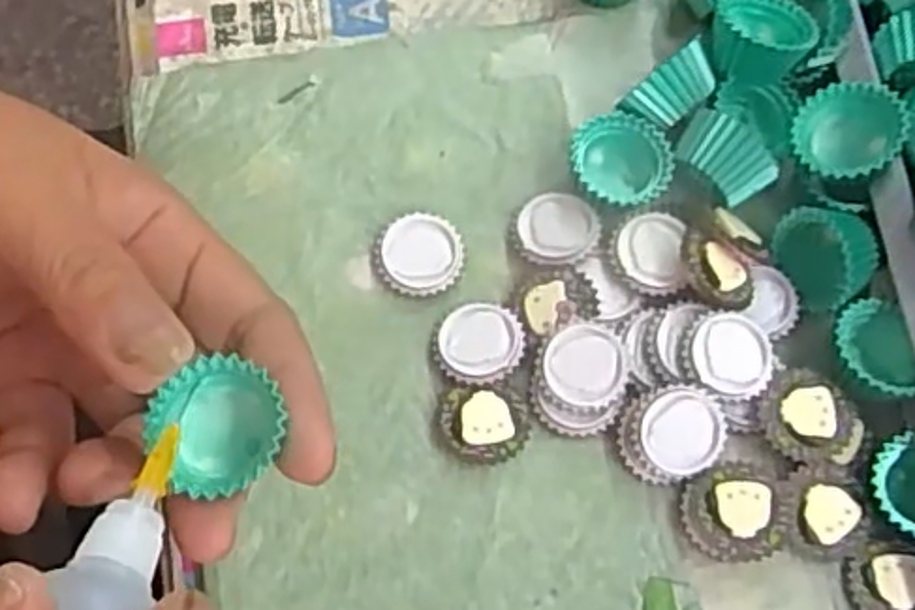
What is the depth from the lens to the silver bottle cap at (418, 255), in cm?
34.3
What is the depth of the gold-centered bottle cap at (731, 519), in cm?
31.5
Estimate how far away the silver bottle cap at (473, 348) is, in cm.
33.1
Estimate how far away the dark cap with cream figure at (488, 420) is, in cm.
32.5
